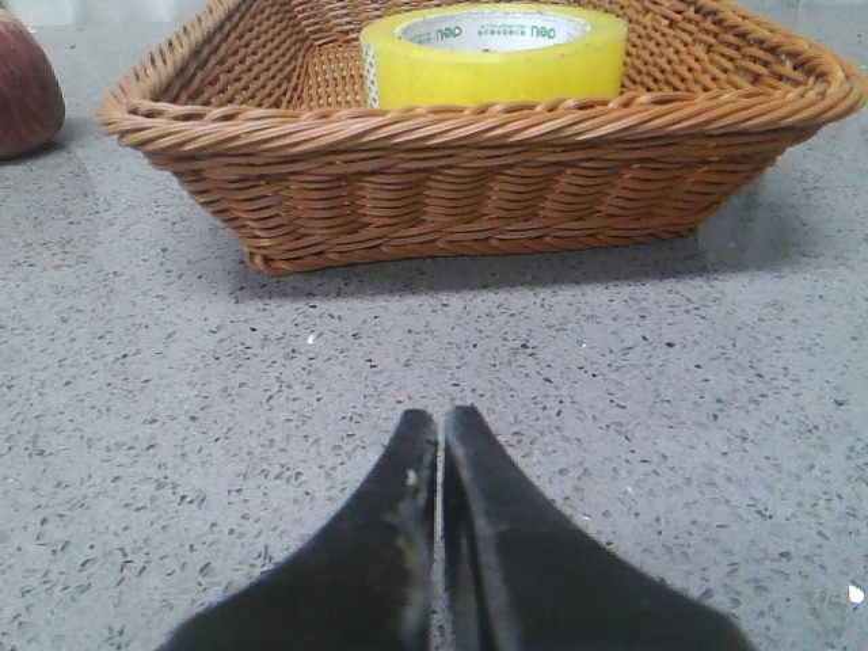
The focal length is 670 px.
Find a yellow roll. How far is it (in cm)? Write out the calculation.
Location: (465, 54)
Edge pixels: (366, 58), (625, 48)
Size in pixels = sqrt((625 - 366)^2 + (58 - 48)^2) = 259 px
Real size ≈ 10.2 cm
Distance from the camera = focal length * real size / size in pixels = 670 * 10.2 / 259 = 26.4 cm
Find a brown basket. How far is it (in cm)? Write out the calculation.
Location: (594, 166)
Edge pixels: (120, 136), (810, 136)
Size in pixels = 810 - 120 = 690 px
Real size ≈ 20.6 cm
Distance from the camera = focal length * real size / size in pixels = 670 * 20.6 / 690 = 20.0 cm
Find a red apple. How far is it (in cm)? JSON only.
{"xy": [31, 98], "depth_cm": 33.3}
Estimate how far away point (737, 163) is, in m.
0.220
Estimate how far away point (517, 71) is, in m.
0.239
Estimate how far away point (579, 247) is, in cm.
25.4
